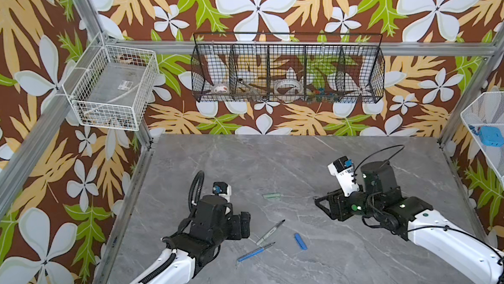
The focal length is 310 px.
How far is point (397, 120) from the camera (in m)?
1.203
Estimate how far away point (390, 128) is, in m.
1.223
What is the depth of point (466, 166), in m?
1.122
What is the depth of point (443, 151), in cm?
125.3
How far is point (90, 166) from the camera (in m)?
0.914
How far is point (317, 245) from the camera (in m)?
0.954
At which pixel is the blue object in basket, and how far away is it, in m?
(489, 136), 0.870 m
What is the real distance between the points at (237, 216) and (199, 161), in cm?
46.3
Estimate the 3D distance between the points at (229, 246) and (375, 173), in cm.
51.4
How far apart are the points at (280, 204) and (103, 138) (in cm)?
60.0
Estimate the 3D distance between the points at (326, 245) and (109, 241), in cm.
69.9
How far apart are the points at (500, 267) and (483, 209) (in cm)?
68.4
